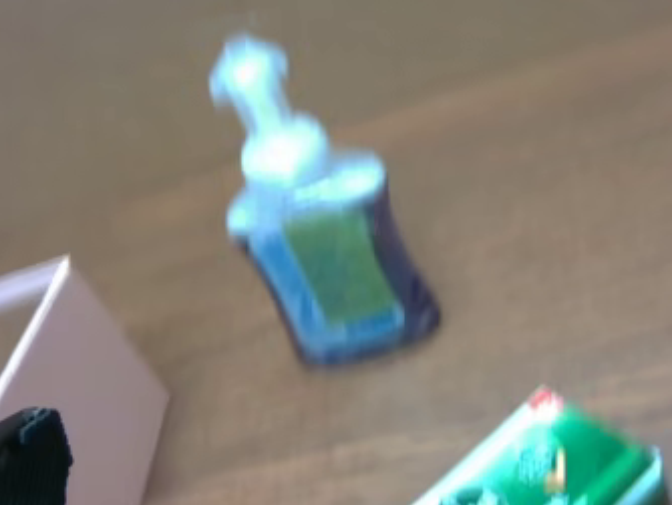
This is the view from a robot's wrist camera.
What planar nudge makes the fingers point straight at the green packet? Right: 6.0 cm, down: 11.1 cm
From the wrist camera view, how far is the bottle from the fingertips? 21.1 cm
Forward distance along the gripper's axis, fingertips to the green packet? 8.7 cm
